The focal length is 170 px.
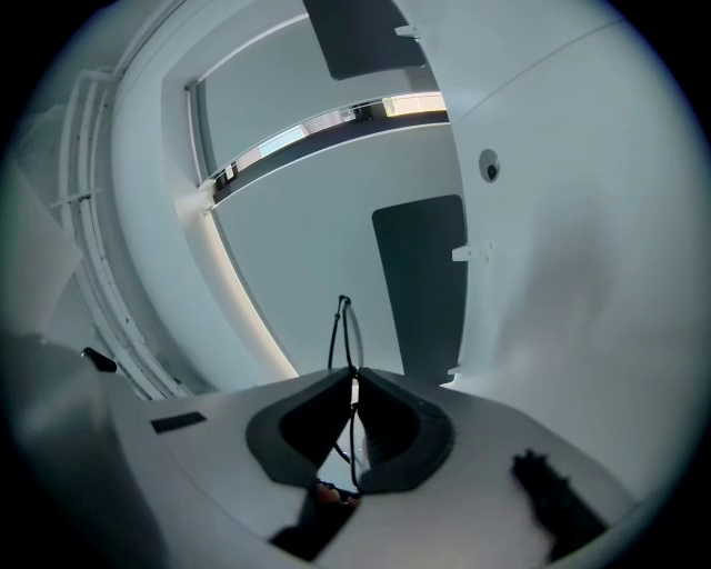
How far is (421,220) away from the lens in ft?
1.299

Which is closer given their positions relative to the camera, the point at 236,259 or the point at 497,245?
the point at 497,245

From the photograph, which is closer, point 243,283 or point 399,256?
point 399,256

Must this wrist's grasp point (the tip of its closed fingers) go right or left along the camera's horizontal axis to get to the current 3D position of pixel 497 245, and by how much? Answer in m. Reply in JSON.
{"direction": "right", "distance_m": 0.305}

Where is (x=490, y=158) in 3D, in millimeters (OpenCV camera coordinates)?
(255, -238, 225)

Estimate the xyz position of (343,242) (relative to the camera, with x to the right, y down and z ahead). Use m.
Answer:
(-0.049, -0.154, 0.629)

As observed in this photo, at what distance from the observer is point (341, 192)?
55.7 cm

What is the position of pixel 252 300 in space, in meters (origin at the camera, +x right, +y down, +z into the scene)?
(-0.539, 0.089, 0.791)

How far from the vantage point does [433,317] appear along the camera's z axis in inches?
20.87

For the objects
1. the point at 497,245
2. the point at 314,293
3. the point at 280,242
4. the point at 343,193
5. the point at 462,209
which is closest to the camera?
the point at 497,245

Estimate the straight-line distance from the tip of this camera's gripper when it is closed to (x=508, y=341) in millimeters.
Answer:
404

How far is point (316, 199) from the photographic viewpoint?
57.3 centimetres

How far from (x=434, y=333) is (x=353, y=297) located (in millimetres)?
355

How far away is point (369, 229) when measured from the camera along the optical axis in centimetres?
60.0

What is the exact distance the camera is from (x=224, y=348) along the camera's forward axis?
781mm

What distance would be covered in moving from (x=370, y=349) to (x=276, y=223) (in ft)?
2.404

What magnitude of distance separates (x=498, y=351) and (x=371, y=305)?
0.494 metres

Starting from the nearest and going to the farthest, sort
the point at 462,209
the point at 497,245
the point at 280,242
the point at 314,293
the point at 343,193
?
the point at 497,245 → the point at 462,209 → the point at 343,193 → the point at 280,242 → the point at 314,293

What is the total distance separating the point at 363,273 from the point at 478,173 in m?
0.498

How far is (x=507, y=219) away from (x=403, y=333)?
457mm

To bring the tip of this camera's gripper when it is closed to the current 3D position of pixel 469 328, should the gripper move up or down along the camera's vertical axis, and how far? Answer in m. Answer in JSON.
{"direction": "down", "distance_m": 0.101}

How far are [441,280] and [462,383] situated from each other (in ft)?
1.701

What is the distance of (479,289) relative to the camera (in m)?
0.408

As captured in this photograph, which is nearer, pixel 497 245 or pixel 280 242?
pixel 497 245

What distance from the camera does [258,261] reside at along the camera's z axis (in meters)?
0.696

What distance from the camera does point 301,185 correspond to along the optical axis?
1.823ft

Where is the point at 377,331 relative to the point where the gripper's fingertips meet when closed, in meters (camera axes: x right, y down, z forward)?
(0.104, 0.177, 0.673)
